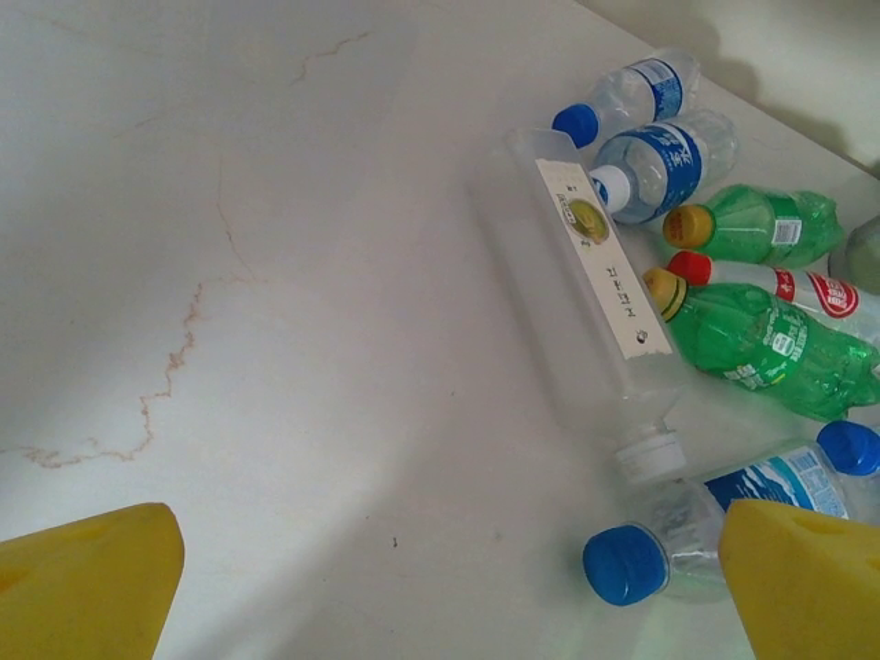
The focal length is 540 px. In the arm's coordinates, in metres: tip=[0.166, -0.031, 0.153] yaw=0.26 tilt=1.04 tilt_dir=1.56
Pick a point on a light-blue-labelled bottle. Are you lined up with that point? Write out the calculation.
Light-blue-labelled bottle: at (652, 165)
Where the gripper would land, going straight down: (299, 594)
Offset right in the picture: about 0.183 m
Offset up in the picture: about 0.250 m
Picture right, in the arm's axes = (cos(yaw), sin(yaw)) = (cos(0.26), sin(0.26)) = (0.966, 0.257)
Picture up, in the arm's axes = (-sin(yaw), cos(yaw)) = (-0.257, 0.966)
Move = offset right * picture right + offset up * picture up = 0.183 * (0.966, 0.257) + 0.250 * (-0.257, 0.966) = (0.113, 0.289) m
Target = tip + move = (0.166, -0.031) + (0.113, 0.289) = (0.279, 0.258) m
Distance to move = sqrt(0.113^2 + 0.289^2) = 0.310 m
Lined up (within 0.02 m)? 0.310 >= 0.02, so no
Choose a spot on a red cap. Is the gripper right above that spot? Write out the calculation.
Red cap: at (692, 267)
Where the gripper would land, going straight down: (299, 594)
Offset right in the picture: about 0.232 m
Offset up in the picture: about 0.202 m
Picture right, in the arm's axes = (cos(yaw), sin(yaw)) = (cos(0.26), sin(0.26)) = (0.966, 0.257)
Picture up, in the arm's axes = (-sin(yaw), cos(yaw)) = (-0.257, 0.966)
Move = offset right * picture right + offset up * picture up = 0.232 * (0.966, 0.257) + 0.202 * (-0.257, 0.966) = (0.172, 0.255) m
Target = tip + move = (0.166, -0.031) + (0.172, 0.255) = (0.338, 0.224) m
Distance to move = sqrt(0.172^2 + 0.255^2) = 0.308 m
Lined up (within 0.02 m)? 0.308 >= 0.02, so no
